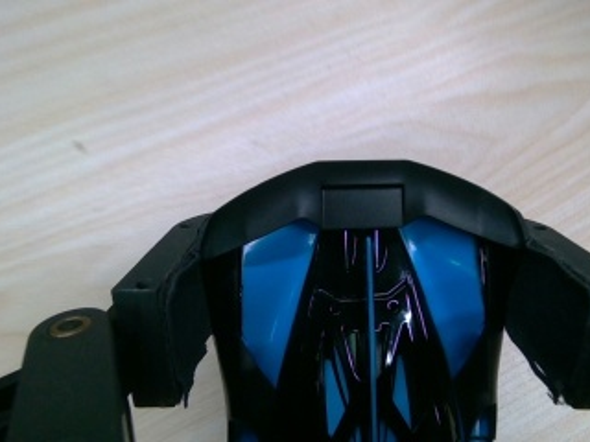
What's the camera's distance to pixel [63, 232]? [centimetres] 15.5 cm
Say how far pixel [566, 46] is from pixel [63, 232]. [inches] 8.9 in
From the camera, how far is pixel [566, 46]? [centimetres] 17.3 cm
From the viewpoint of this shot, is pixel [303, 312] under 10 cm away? yes
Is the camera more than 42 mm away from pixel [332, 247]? yes
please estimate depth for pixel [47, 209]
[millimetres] 158 mm
